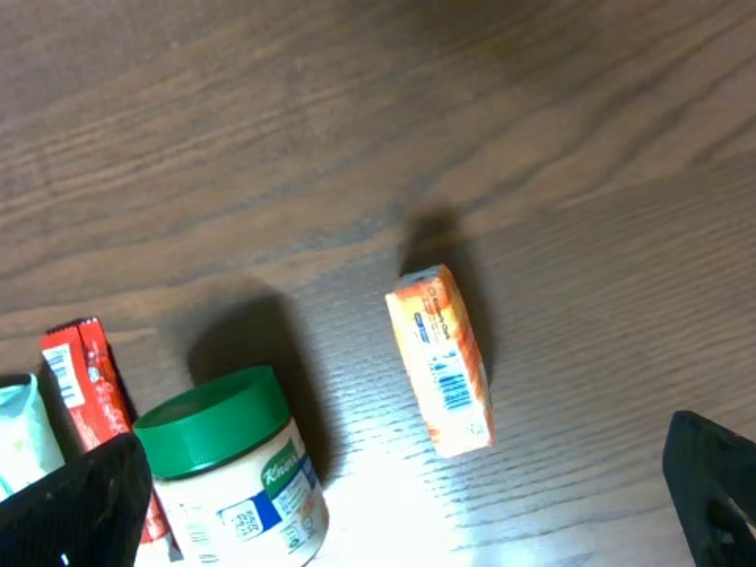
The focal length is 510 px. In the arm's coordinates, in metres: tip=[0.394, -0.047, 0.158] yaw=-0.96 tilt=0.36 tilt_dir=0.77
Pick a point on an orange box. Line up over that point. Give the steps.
Orange box: pixel (435, 337)
Spot straight below the gripper: (411, 346)
Offset right in the image ≈ 0.009 m
Offset up in the image ≈ 0.005 m
Image right, in the arm's axes = (cos(yaw), sin(yaw)) = (cos(-0.96), sin(-0.96)) = (0.574, -0.819)
Image up, in the arm's axes = (-sin(yaw), cos(yaw)) = (0.819, 0.574)
Move = offset right × image right + offset up × image up = 0.009 × (0.574, -0.819) + 0.005 × (0.819, 0.574) = (0.009, -0.005) m
Target = tip + move = (0.394, -0.047) + (0.009, -0.005) = (0.403, -0.052) m
Length of the move = √(0.009² + (-0.005)²) = 0.010 m
Lined up before the move (within 0.02 m)? 0.010 < 0.02, so yes
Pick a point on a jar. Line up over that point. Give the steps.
Jar: pixel (235, 481)
Spot straight below the gripper: (411, 346)
Offset right in the image ≈ -0.071 m
Offset up in the image ≈ -0.055 m
Image right, in the arm's axes = (cos(yaw), sin(yaw)) = (cos(-0.96), sin(-0.96)) = (0.574, -0.819)
Image up, in the arm's axes = (-sin(yaw), cos(yaw)) = (0.819, 0.574)
Move = offset right × image right + offset up × image up = -0.071 × (0.574, -0.819) + (-0.055) × (0.819, 0.574) = (-0.086, 0.027) m
Target = tip + move = (0.394, -0.047) + (-0.086, 0.027) = (0.308, -0.020) m
Length of the move = √((-0.086)² + 0.027²) = 0.090 m
Lined up before the move (within 0.02 m)? 0.090 ≥ 0.02, so no
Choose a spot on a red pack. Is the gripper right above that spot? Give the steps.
Red pack: pixel (74, 345)
Spot straight below the gripper: (411, 346)
Offset right in the image ≈ -0.179 m
Offset up in the image ≈ -0.012 m
Image right, in the arm's axes = (cos(yaw), sin(yaw)) = (cos(-0.96), sin(-0.96)) = (0.574, -0.819)
Image up, in the arm's axes = (-sin(yaw), cos(yaw)) = (0.819, 0.574)
Move = offset right × image right + offset up × image up = -0.179 × (0.574, -0.819) + (-0.012) × (0.819, 0.574) = (-0.113, 0.140) m
Target = tip + move = (0.394, -0.047) + (-0.113, 0.140) = (0.281, 0.093) m
Length of the move = √((-0.113)² + 0.140²) = 0.180 m
Lined up (within 0.02 m)? 0.180 ≥ 0.02, so no
